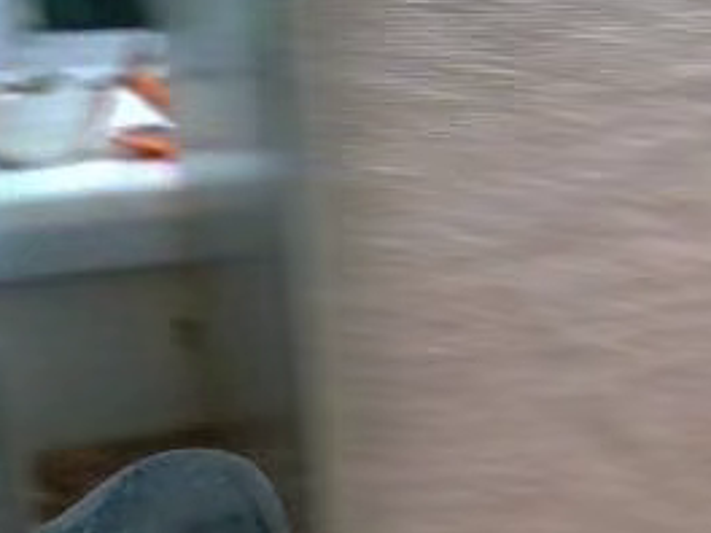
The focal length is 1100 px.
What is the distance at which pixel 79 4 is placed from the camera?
1091mm

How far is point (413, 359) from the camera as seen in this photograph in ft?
0.98

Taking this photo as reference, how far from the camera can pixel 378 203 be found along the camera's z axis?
28.6cm

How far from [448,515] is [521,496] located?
0.89 inches

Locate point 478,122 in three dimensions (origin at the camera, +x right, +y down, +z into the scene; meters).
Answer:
(0.032, -0.036, 0.286)

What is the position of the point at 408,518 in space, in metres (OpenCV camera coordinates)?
(0.015, 0.073, 0.310)

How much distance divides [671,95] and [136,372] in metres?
0.61

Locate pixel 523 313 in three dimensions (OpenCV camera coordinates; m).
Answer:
(0.047, 0.013, 0.302)

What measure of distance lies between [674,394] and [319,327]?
110 mm

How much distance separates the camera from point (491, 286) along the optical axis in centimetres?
29.7

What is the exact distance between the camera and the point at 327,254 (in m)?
0.29

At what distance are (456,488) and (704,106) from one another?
0.421ft

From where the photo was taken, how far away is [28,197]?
85.8 centimetres

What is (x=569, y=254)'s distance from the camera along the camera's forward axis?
0.30 meters

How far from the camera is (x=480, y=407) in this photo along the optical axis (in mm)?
306

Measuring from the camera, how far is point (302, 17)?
10.75 inches

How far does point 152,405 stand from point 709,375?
0.59 meters
